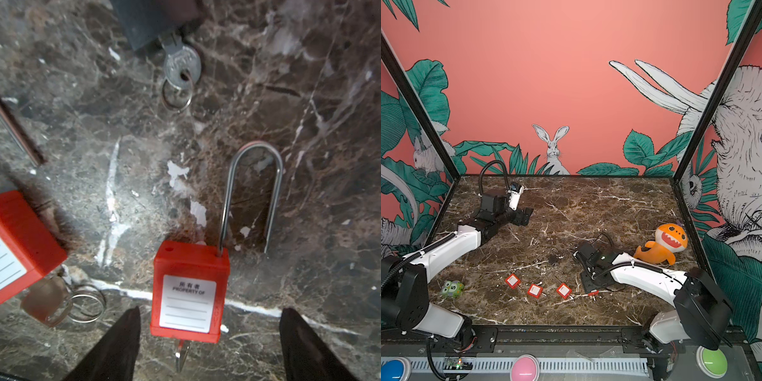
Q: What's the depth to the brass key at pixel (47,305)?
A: The z-distance from the camera to the brass key at pixel (47,305) is 12.1cm.
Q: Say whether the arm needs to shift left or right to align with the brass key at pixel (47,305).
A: Measured against the claw, the brass key at pixel (47,305) lies left.
